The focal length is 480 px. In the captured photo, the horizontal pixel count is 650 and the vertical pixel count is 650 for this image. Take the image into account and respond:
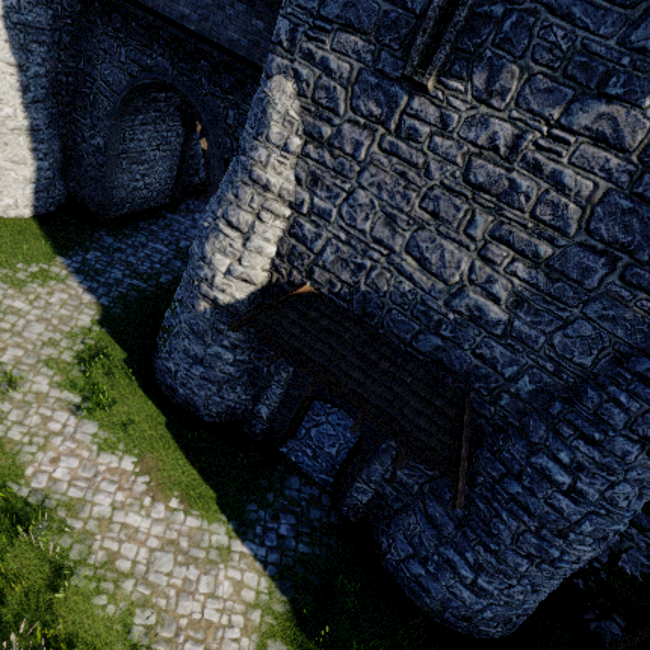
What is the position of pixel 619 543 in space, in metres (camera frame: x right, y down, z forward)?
(6.69, 4.96, 12.15)

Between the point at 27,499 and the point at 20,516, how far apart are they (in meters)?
0.38

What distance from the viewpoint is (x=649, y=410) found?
339 inches

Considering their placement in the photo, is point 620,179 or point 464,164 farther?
point 464,164

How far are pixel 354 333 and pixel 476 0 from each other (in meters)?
6.49

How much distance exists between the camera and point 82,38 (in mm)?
15838

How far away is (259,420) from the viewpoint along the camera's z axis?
13731 mm

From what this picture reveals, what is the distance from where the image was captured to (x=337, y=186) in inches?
391

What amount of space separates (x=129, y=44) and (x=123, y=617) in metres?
16.2

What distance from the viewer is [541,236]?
8.51 m

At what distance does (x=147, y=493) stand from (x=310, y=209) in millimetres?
7757

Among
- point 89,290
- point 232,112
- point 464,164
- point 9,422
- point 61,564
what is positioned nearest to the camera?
point 464,164

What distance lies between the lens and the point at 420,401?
10.5 meters

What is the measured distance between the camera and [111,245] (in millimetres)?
18008

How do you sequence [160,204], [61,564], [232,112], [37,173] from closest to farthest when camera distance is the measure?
[61,564] → [232,112] → [37,173] → [160,204]

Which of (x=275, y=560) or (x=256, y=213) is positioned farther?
(x=275, y=560)

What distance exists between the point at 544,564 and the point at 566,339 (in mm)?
4690

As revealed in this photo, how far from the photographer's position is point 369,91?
8.83 metres

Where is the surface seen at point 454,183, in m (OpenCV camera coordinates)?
(2.31, -2.59, 8.82)

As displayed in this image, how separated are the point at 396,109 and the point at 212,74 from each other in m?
7.79

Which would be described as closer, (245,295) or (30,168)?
(245,295)

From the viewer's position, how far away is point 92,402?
12810 mm

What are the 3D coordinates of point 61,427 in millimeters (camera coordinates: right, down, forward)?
(-6724, 2559, 11962)
